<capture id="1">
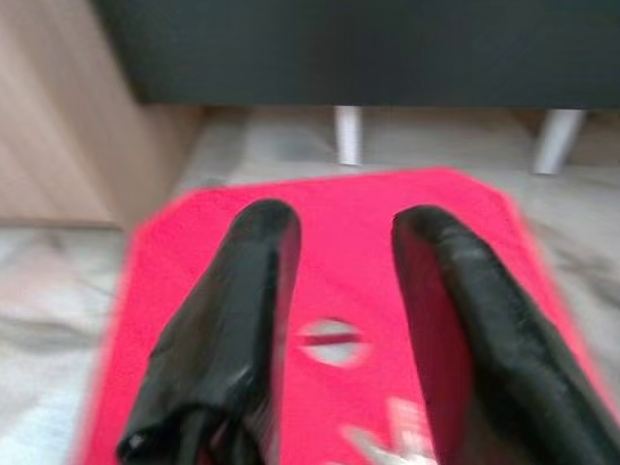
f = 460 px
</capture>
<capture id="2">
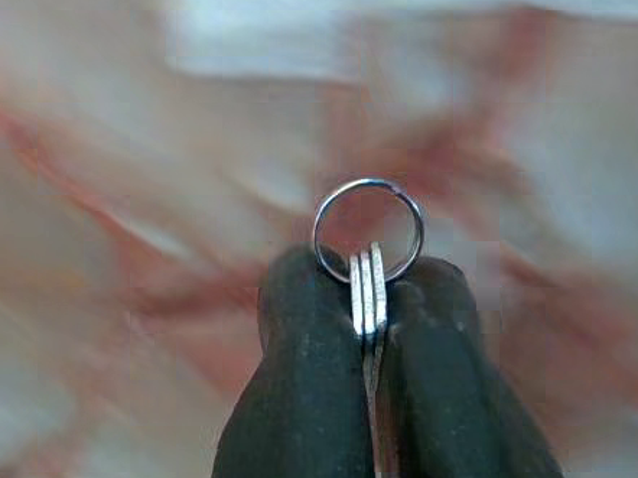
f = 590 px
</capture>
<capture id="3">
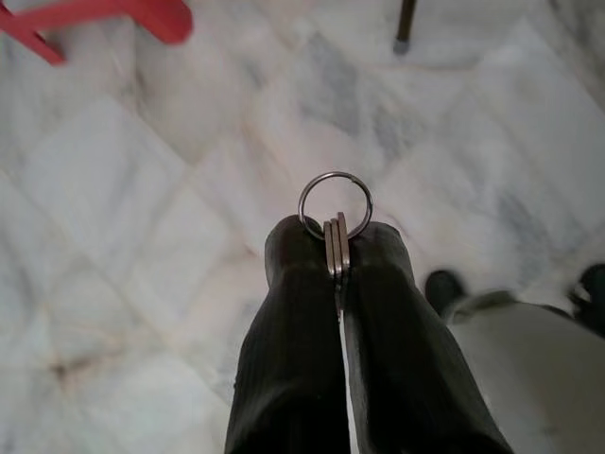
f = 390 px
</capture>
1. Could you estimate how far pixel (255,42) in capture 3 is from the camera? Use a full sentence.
From where the picture was taken, pixel (255,42) in capture 3 is about 0.702 metres away.
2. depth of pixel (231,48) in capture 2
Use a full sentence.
Relative to the camera, pixel (231,48) in capture 2 sits at a depth of 0.107 metres.
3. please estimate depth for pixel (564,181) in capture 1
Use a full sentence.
The distance from the camera to pixel (564,181) in capture 1 comes out to 0.907 metres.
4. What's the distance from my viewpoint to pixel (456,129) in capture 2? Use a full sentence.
The scene depth at pixel (456,129) in capture 2 is 0.108 metres.
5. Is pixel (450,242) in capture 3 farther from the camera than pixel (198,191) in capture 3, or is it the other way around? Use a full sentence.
Between pixel (198,191) in capture 3 and pixel (450,242) in capture 3, the one that lies farther from the camera is pixel (198,191) in capture 3.
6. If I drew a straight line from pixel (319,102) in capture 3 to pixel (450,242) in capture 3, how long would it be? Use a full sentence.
Taking depth into account, pixel (319,102) in capture 3 and pixel (450,242) in capture 3 are 0.329 metres apart.
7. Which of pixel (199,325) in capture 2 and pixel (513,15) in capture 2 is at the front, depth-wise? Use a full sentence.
Of pixel (199,325) in capture 2 and pixel (513,15) in capture 2, the camera is closer to pixel (513,15) in capture 2.
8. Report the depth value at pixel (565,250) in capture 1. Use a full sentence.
The distance between the lens and pixel (565,250) in capture 1 is 0.812 metres.
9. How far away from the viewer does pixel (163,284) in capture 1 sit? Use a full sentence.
Pixel (163,284) in capture 1 has a depth from the camera of 0.290 metres.
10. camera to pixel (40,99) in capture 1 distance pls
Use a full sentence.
The camera is separated from pixel (40,99) in capture 1 by 0.622 metres.
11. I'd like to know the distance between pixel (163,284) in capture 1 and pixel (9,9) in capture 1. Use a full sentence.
The 3D distance between pixel (163,284) in capture 1 and pixel (9,9) in capture 1 comes to 0.476 metres.
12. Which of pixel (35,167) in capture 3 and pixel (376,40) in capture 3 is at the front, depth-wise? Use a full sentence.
Looking at pixel (35,167) in capture 3 and pixel (376,40) in capture 3, what sits nearer the lens is pixel (376,40) in capture 3.
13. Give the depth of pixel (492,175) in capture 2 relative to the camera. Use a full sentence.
From the lens, pixel (492,175) in capture 2 is about 0.111 metres away.
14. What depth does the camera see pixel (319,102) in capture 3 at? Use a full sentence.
Relative to the camera, pixel (319,102) in capture 3 sits at a depth of 0.676 metres.
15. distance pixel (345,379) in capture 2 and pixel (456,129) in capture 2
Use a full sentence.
From pixel (345,379) in capture 2 to pixel (456,129) in capture 2 it is 0.060 metres.
